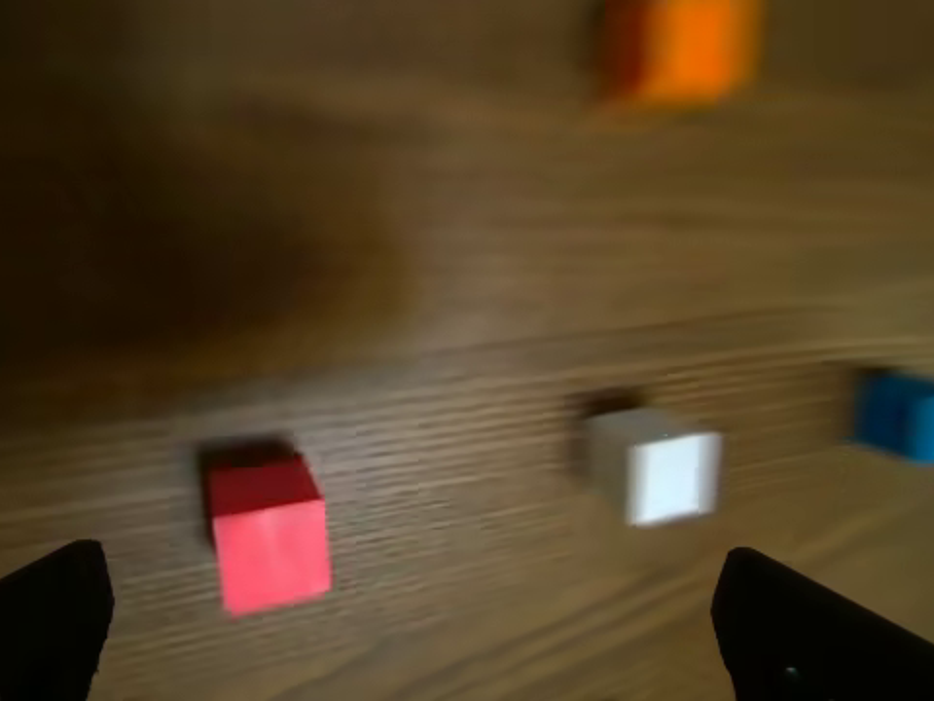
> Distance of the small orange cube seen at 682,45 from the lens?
0.154 m
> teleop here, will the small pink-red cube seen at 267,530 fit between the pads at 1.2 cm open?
no
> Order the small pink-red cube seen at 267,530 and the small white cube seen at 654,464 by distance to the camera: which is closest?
the small pink-red cube
